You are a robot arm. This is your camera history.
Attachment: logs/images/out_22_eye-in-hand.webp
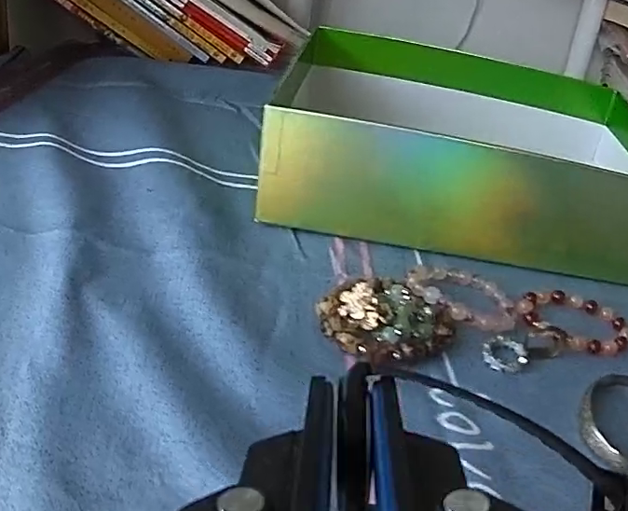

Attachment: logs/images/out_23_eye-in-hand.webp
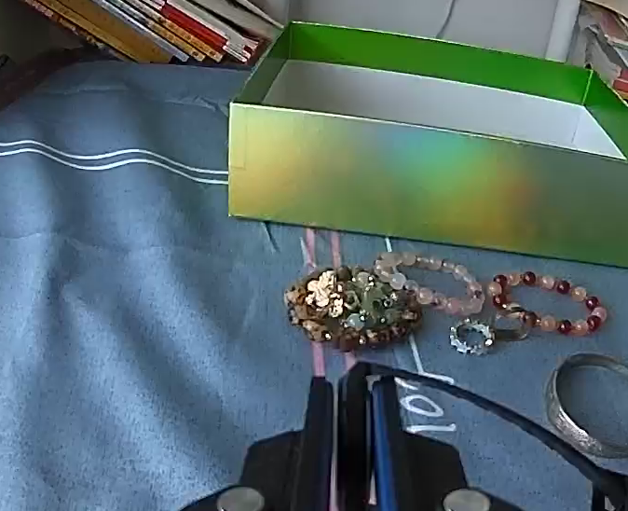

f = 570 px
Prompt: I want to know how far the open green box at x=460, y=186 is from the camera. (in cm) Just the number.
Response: 31.0

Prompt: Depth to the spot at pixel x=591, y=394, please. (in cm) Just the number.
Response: 24.3

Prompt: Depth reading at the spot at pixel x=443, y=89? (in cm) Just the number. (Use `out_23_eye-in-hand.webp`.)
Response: 47.0

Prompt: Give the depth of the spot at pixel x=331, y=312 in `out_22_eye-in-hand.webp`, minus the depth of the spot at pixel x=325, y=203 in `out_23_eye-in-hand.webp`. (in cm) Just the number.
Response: -6.1

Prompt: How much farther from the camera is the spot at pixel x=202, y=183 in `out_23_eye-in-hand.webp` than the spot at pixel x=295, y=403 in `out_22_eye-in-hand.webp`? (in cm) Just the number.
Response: 14.1

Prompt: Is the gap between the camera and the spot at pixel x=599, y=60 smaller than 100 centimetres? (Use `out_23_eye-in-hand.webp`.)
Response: yep

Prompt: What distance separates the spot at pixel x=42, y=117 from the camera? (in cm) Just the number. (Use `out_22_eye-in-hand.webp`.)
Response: 41.6

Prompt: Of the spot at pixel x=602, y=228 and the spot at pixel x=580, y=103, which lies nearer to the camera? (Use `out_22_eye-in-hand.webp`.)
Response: spot at pixel x=602, y=228

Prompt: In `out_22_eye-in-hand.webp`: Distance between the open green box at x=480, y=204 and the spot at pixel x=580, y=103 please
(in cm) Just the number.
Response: 23.2

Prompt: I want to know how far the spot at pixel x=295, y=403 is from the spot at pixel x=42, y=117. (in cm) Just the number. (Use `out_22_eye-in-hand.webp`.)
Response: 32.9

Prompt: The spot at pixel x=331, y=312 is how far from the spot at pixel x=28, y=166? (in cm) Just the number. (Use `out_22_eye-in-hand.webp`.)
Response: 23.7

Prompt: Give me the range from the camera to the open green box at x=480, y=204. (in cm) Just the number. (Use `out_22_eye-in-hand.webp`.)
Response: 30.5

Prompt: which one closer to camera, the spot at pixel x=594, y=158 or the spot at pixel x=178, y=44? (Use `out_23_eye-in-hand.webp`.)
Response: spot at pixel x=594, y=158

